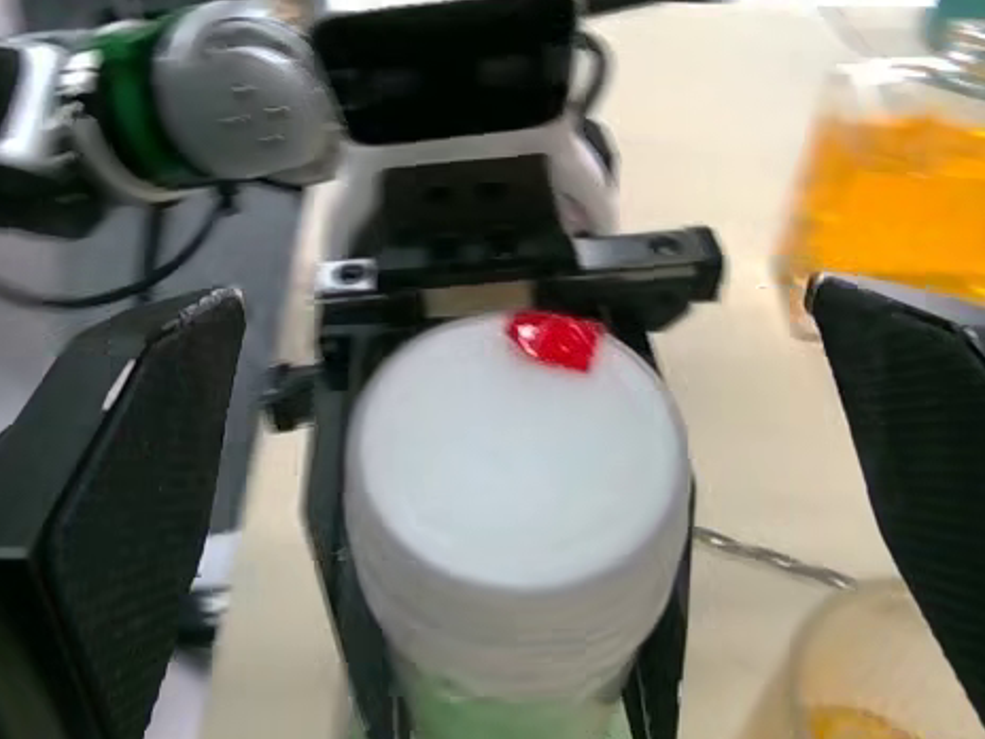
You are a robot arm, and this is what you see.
Question: How far away from the viewer does the white cap at pixel 519,487 sit?
Answer: ~3.2in

Question: How far away from the viewer does the little yellow-orange liquid at pixel 901,175 sit?
Answer: ~12.6in

Question: To grasp the white cap at pixel 519,487, what opening width is needed?
Answer: ~1.3in

